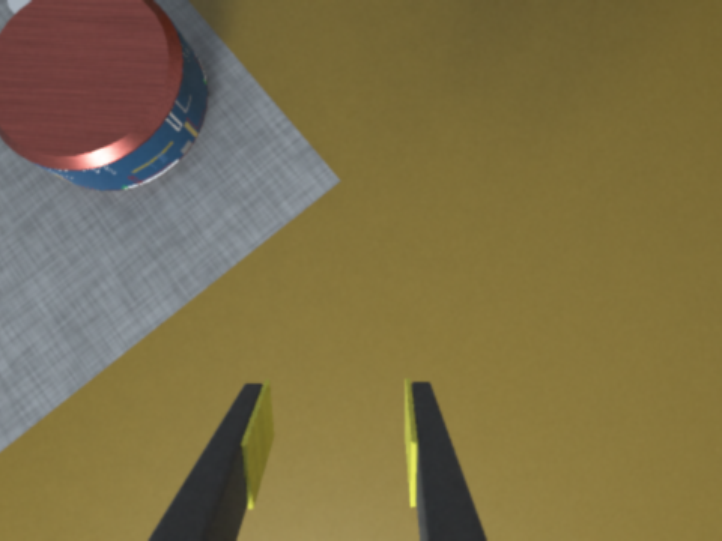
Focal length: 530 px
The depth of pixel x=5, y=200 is 0.256 metres.
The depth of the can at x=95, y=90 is 0.220 metres.
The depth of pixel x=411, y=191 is 0.236 metres.
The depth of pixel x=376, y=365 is 0.224 metres.
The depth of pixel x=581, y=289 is 0.221 metres.
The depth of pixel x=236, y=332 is 0.233 metres.
